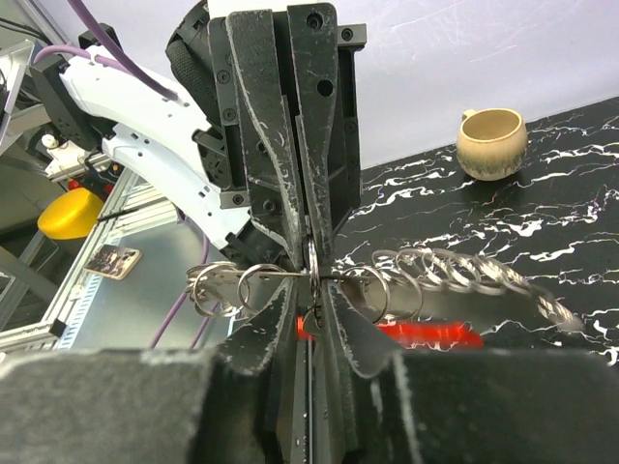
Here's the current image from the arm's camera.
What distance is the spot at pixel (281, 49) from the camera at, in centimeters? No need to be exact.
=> 17
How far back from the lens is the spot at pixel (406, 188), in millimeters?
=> 664
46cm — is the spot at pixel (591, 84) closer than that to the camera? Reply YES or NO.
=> NO
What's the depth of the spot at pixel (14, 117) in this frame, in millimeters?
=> 649
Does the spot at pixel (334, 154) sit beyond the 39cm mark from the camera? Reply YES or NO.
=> NO
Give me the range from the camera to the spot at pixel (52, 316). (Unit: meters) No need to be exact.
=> 0.77
